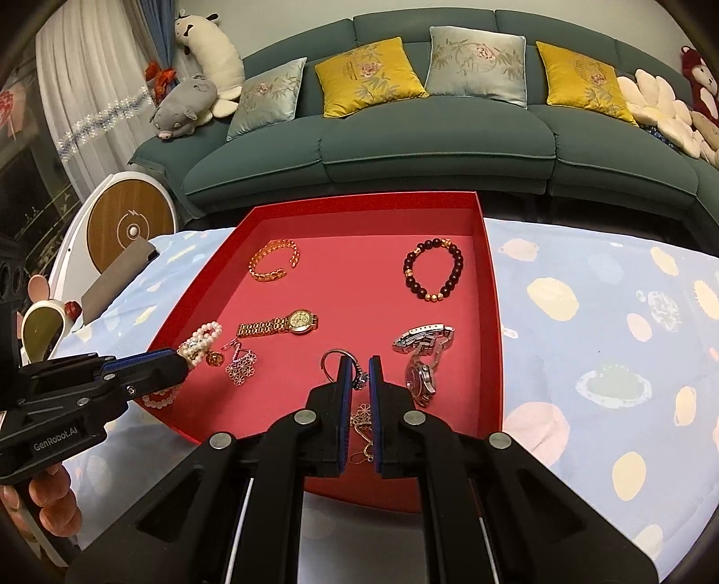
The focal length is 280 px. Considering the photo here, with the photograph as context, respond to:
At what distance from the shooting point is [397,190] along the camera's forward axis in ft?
2.64

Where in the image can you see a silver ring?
(359, 380)

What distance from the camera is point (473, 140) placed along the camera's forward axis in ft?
2.01

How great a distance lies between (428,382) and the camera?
0.14 meters

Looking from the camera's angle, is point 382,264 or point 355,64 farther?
point 355,64

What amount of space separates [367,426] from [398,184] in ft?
2.49

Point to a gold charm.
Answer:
(215, 358)

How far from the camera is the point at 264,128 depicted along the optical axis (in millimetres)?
1013

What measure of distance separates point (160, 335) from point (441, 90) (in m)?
1.17

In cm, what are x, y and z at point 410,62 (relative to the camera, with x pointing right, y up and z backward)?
(22.1, 98.8, -87.5)

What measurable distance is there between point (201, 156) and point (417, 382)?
136.7 centimetres

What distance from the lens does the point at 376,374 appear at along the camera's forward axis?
0.10 m

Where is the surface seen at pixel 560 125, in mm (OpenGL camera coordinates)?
(593, 492, -544)

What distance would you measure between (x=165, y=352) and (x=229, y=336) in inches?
3.76

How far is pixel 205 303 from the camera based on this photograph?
0.750ft

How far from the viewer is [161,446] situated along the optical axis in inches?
6.18

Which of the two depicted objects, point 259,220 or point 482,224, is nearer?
point 482,224

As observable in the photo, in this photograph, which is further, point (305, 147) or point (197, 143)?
point (197, 143)

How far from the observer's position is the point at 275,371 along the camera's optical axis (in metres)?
0.19
